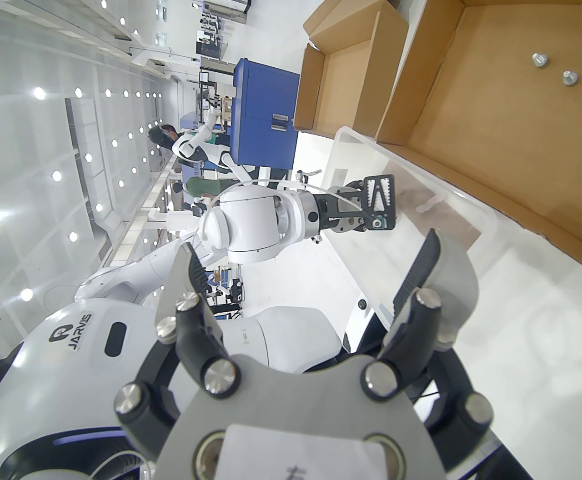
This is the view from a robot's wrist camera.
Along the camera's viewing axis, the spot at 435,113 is 32 centimetres out.
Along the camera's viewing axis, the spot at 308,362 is 47 centimetres out.
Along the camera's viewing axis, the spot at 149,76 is 586 centimetres out.
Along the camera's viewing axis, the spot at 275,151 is 148 centimetres out.
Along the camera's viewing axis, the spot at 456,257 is 8 centimetres out.
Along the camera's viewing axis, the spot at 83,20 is 356 centimetres out.
